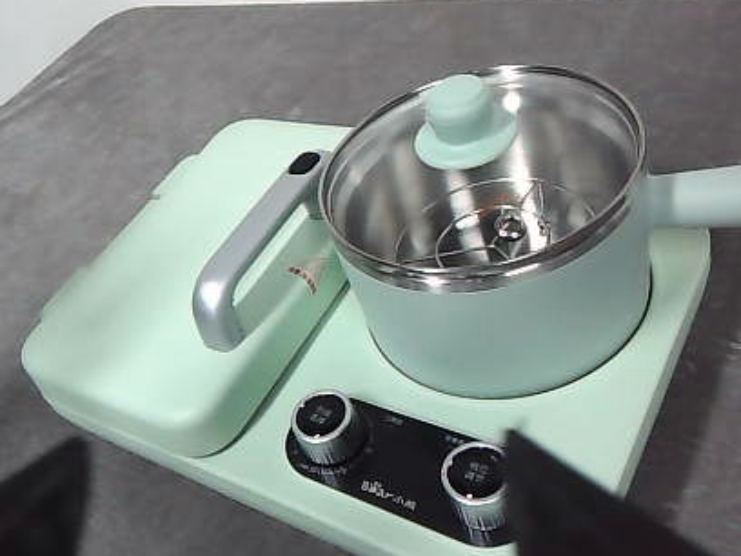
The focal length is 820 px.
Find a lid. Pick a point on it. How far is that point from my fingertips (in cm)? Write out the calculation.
Where the fingertips would meet: pixel (297, 461), depth ≈ 12.3 cm
Lid: pixel (491, 175), depth ≈ 38.8 cm
Forward = object depth - fingertip depth = 38.8 - 12.3 = 26.5 cm
Right of the fingertips ≈ 9.4 cm
Down from the fingertips ≈ -7.2 cm
Straight-line distance = √(forward² + right² + down²) = √(26.5² + 9.4² + (-7.2)²) = 29.0 cm
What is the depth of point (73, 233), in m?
0.753
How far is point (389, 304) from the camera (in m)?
0.394
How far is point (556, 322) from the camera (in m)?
0.373
